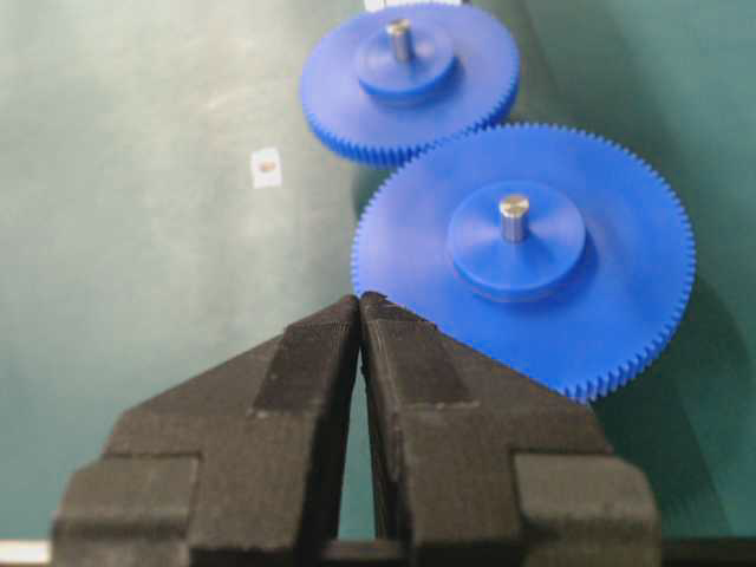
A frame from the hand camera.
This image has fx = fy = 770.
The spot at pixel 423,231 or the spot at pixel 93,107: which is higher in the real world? spot at pixel 423,231
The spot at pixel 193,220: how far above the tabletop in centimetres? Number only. 0.0
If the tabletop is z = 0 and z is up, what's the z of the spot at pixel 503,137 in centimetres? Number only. 5.3
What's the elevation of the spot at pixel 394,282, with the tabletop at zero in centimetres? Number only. 5.1
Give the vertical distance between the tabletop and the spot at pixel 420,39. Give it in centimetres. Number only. 6.2
